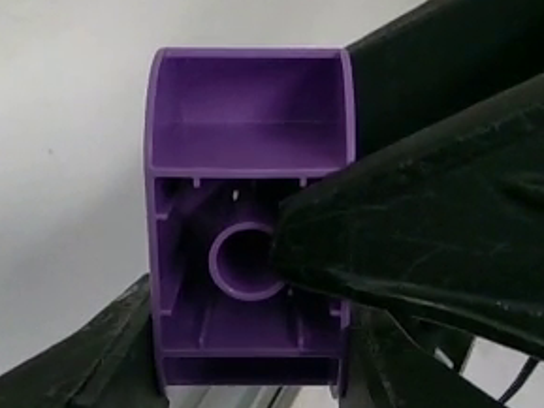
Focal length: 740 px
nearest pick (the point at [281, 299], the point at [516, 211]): The point at [516, 211].
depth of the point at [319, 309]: 13 centimeters.
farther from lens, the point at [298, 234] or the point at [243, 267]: The point at [243, 267].
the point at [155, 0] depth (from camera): 46 centimeters.
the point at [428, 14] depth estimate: 15 centimeters.
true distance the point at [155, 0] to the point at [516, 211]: 39 centimeters.
